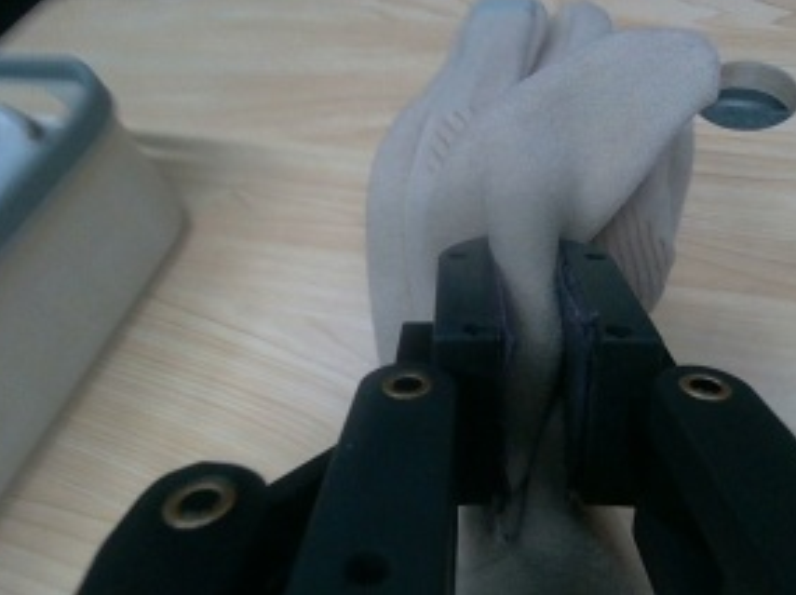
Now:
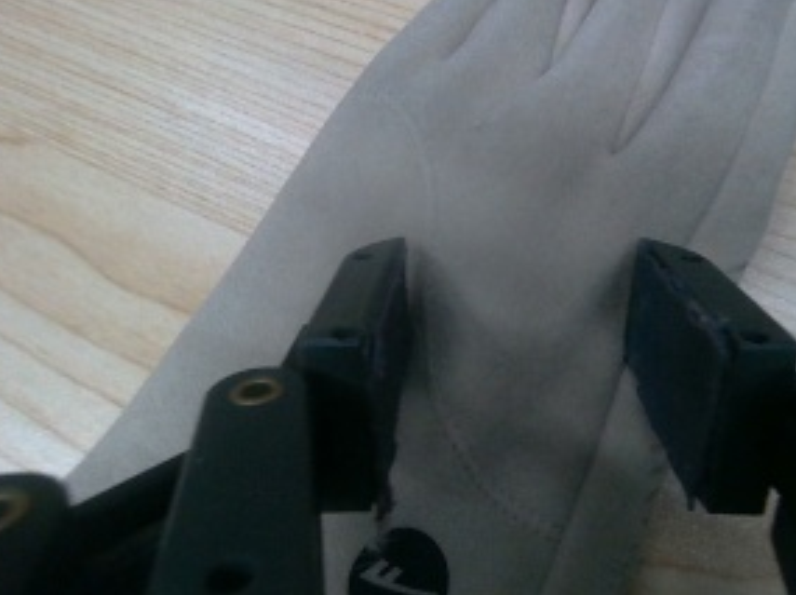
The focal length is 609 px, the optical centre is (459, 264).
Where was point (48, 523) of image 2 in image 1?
on the gripper
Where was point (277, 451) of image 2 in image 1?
on the gripper
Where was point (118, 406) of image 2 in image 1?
out of view
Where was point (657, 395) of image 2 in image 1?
on the gripper
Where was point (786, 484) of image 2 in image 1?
on the gripper
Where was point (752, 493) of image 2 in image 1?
on the gripper
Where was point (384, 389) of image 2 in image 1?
on the gripper
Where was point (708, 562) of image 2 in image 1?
out of view
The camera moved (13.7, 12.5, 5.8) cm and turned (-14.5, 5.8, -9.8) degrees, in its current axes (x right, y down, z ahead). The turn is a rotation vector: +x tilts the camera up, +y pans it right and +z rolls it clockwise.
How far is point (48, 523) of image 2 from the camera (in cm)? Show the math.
In image 1: it moves with the camera, so can't triangulate
Depth by eye ≈ 5.2 cm
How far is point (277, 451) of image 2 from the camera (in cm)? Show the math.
In image 1: it moves with the camera, so can't triangulate
Depth by eye ≈ 5.9 cm
